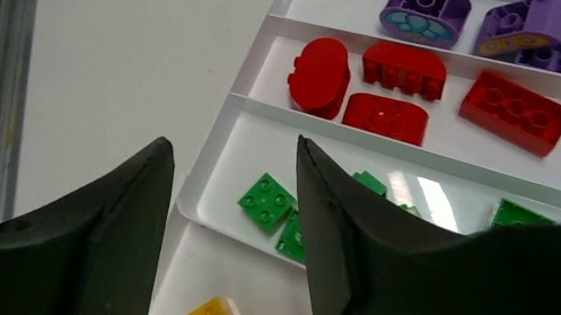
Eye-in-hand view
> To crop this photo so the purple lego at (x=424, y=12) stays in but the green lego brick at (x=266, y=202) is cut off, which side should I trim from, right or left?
Left
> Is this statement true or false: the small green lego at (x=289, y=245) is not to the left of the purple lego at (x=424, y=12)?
False
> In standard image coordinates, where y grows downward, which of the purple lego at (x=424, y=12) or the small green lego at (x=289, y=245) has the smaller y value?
The purple lego
